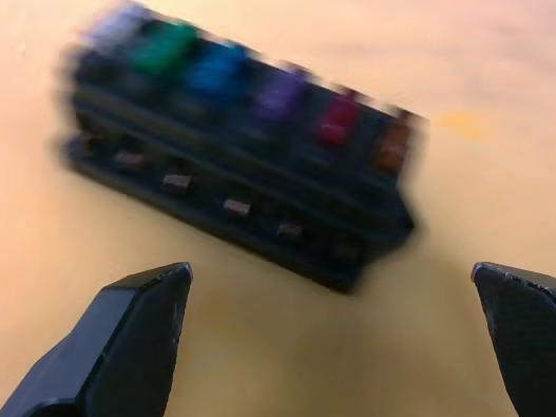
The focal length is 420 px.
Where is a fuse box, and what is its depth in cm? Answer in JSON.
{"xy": [237, 191], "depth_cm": 12.3}
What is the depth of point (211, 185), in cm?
12.5
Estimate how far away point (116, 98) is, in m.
0.113
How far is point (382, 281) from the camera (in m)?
0.132
